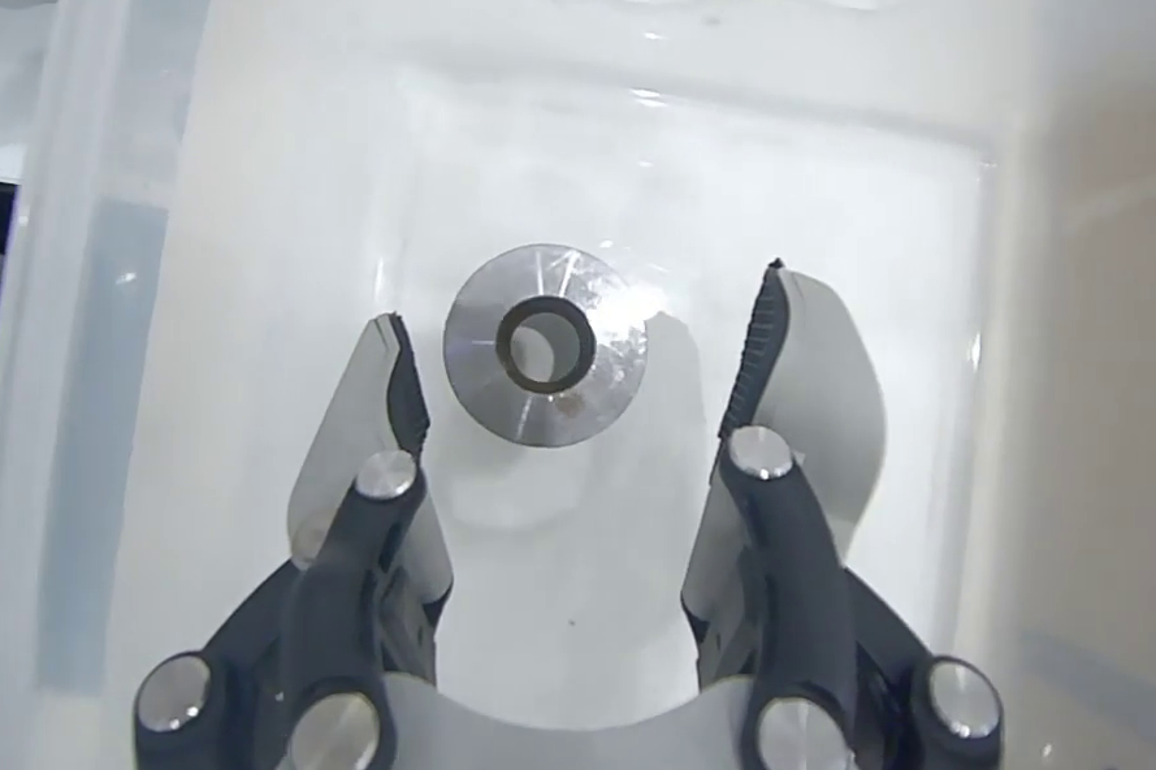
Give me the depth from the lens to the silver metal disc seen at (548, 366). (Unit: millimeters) 116mm
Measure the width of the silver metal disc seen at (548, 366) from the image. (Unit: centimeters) 3.8cm
